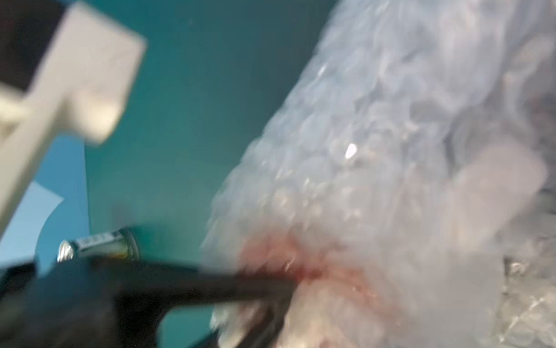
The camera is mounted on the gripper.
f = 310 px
Query: How much farther into the scene does point (205, 165) lie than point (58, 101)?
Result: I'd say 17.9 centimeters.
Query: point (320, 14) further from lens than point (531, 252)
(Y/N)
Result: Y
Query: Estimate how far from the lens point (554, 99) is.
Result: It's 11.6 centimeters away.
Query: What distance separates point (94, 118) from the camera?
Result: Depth: 8.9 centimeters.
Query: Report the depth value at point (272, 77).
Result: Roughly 20.7 centimeters from the viewpoint.
Query: What's the 3D distance point (272, 77) to point (320, 14)?
Result: They're about 4.6 centimeters apart.
